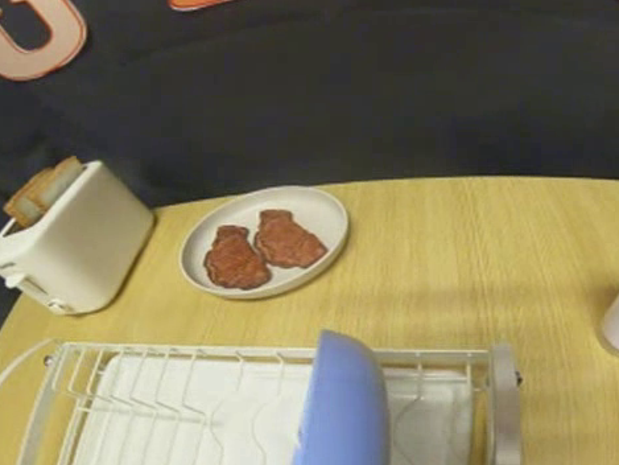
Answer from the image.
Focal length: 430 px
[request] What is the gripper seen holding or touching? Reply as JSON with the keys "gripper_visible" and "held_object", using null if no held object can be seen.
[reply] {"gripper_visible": false, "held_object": null}
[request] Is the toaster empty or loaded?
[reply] Loaded with bread
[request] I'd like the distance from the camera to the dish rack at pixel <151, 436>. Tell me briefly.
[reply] Maybe 33.6 centimeters.
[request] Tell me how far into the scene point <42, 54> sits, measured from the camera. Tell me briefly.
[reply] 46.2 centimeters.
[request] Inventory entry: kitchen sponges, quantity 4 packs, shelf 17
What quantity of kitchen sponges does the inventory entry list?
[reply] 4 packs
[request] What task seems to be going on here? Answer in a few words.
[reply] Probably handling dishes at a drying rack
